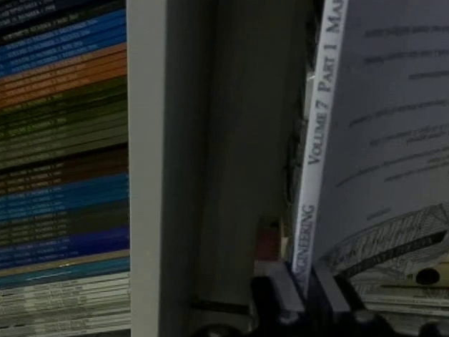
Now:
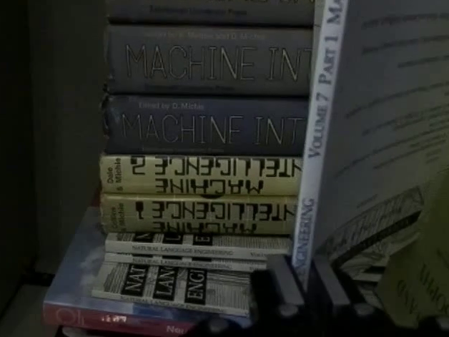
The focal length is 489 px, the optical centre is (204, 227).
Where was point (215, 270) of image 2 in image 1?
hidden
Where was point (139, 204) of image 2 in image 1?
hidden
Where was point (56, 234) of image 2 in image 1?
[210, 271]
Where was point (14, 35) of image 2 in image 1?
[202, 145]
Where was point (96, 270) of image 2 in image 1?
hidden
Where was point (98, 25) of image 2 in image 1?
[255, 133]
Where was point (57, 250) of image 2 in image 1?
[209, 283]
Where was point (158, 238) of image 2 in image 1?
hidden
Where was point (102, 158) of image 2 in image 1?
[282, 239]
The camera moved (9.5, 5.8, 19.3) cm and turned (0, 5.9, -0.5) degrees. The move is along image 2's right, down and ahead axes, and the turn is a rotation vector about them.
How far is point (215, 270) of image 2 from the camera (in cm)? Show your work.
Match in image 1: hidden, so can't triangulate
Estimated depth ≈ 35.1 cm
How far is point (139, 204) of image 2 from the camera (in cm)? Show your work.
Match in image 1: hidden, so can't triangulate
Estimated depth ≈ 33.4 cm
